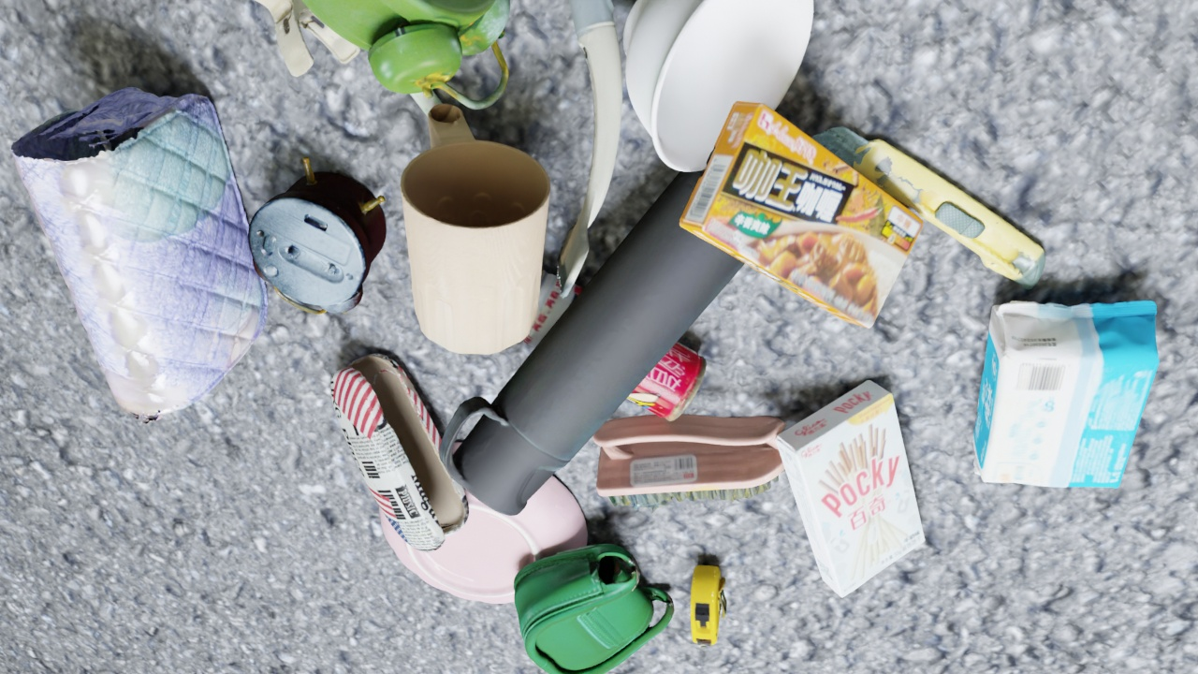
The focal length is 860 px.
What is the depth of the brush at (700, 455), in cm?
64.6
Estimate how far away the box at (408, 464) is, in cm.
67.6
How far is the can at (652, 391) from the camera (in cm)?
60.7
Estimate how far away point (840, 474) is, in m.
0.628
